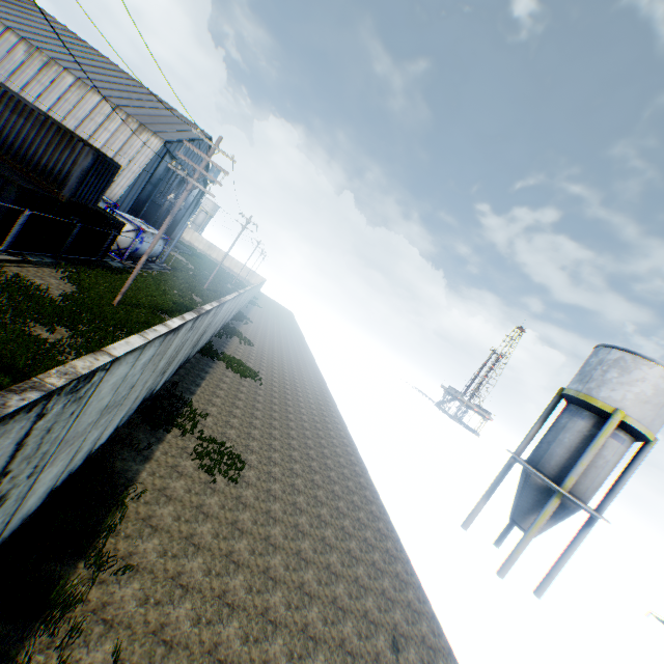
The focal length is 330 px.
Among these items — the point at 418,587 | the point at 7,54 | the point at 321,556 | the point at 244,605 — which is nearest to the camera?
the point at 244,605

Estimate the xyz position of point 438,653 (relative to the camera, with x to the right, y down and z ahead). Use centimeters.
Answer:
(285, 861, 890)

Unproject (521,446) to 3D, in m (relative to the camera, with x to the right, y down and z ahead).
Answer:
(10.76, 6.52, 18.88)

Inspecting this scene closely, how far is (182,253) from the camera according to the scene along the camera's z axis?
2137 inches

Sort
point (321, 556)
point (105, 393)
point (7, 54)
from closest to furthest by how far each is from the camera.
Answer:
point (105, 393) → point (321, 556) → point (7, 54)

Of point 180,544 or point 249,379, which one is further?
point 249,379

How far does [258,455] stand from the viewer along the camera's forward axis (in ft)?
40.7

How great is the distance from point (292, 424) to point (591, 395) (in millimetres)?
15196

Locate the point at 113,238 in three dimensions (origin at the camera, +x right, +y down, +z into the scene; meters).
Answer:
(-14.53, -6.25, 22.09)

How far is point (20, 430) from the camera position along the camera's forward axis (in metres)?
3.02

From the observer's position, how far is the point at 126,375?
5.56 meters

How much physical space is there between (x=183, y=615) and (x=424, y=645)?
677 centimetres

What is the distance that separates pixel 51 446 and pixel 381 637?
343 inches

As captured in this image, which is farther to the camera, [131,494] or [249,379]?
[249,379]

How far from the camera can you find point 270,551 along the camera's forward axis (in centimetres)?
850

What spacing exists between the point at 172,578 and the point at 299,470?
23.6ft

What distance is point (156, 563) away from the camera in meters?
6.43

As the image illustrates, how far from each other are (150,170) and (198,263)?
66.6 feet

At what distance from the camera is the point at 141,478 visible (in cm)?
807

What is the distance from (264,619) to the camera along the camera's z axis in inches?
265

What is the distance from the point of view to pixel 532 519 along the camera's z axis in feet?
56.0

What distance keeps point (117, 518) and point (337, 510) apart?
772 centimetres
